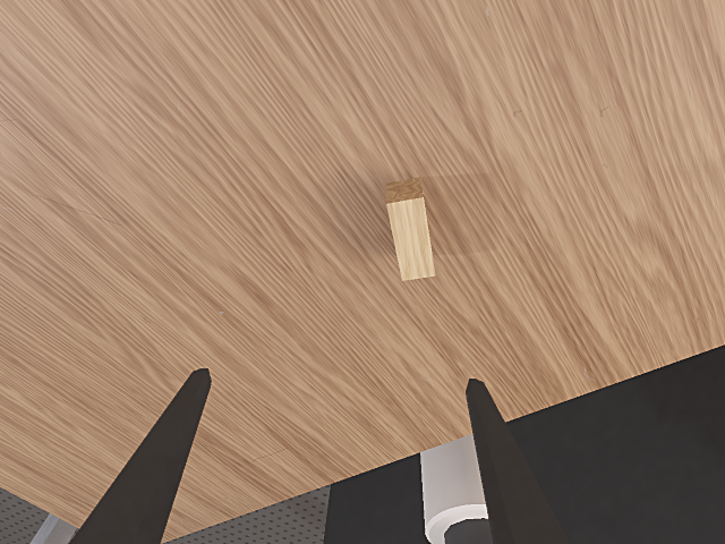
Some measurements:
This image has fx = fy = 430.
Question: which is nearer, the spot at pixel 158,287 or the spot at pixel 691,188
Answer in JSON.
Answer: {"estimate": "spot at pixel 691,188"}

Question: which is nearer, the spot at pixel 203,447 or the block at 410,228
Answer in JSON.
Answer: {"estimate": "block at 410,228"}

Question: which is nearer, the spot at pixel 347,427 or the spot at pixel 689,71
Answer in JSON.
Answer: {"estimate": "spot at pixel 689,71"}

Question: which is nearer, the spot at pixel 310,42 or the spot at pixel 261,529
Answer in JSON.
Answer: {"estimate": "spot at pixel 310,42"}

